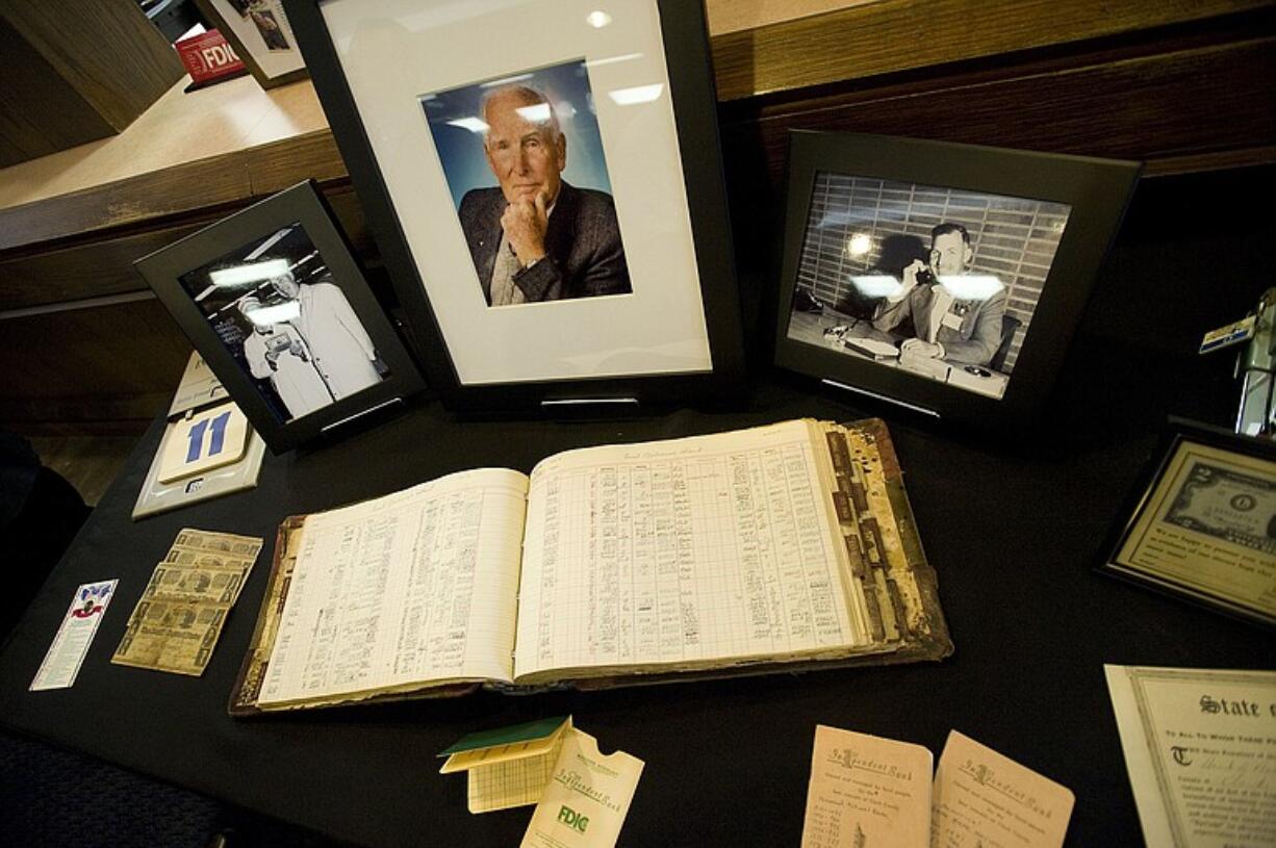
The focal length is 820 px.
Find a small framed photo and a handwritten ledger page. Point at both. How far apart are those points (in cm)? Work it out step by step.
Small framed photo: at (939, 270), depth ≈ 71.7 cm
Handwritten ledger page: at (684, 556), depth ≈ 72.5 cm
Offset in the image plane ≈ 33.6 cm
Depth offset = 72.5 - 71.7 = 0.8 cm
Total distance = √(offset in the image plane² + depth offset²) = √(33.6² + 0.8²) = 33.6 cm
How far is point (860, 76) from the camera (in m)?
0.793
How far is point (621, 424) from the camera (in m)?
0.884
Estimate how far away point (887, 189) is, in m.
0.716
